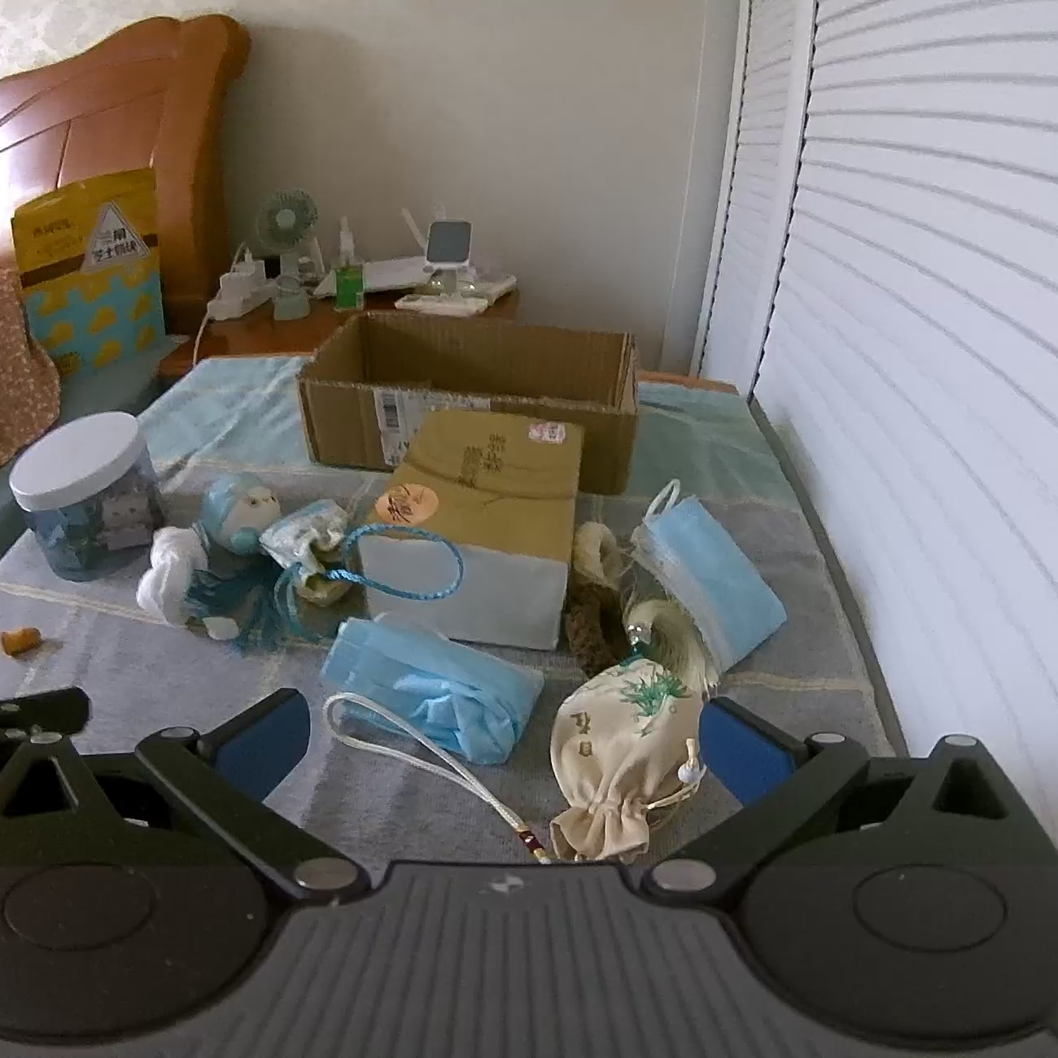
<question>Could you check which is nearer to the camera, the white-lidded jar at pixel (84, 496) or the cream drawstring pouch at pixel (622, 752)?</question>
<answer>That would be the cream drawstring pouch.</answer>
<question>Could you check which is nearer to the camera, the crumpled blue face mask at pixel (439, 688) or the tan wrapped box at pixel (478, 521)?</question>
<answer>That would be the crumpled blue face mask.</answer>
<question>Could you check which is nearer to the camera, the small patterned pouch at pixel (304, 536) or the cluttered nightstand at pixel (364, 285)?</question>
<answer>That would be the small patterned pouch.</answer>
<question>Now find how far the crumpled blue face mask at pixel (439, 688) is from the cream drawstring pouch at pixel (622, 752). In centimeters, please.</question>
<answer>Approximately 7.6 cm.</answer>
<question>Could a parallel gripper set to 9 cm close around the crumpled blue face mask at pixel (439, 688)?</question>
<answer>Yes</answer>
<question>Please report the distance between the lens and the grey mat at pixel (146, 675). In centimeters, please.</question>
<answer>Estimated at 26.9 cm.</answer>
